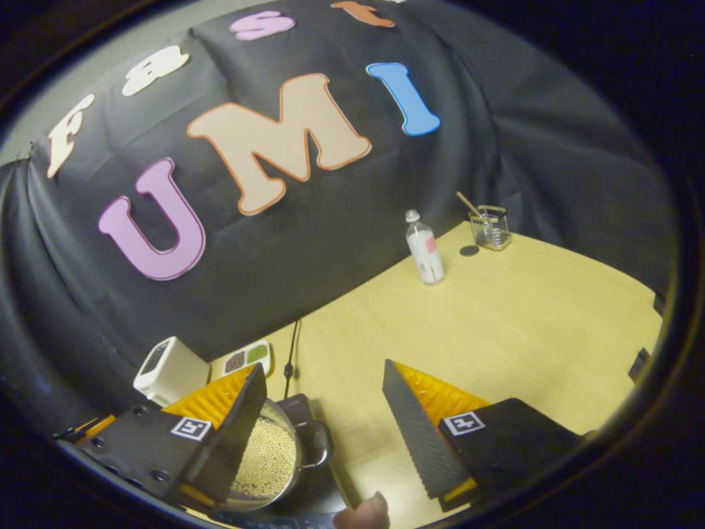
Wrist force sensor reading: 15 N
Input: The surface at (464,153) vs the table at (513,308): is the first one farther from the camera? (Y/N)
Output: Y
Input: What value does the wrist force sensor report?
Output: The wrist force sensor reports 15 N.
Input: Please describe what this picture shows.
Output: A wide-angle view shows a two-jawed gripper above a light wooden table holding a pot of small yellowish pieces, a bottle and other items, with large colourful letters on a black cloth backdrop.
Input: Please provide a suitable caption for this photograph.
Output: A robotic gripper reaches over a tabletop cooking scene before a lettered black backdrop.
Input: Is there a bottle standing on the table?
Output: Yes, a bottle is standing on the table.
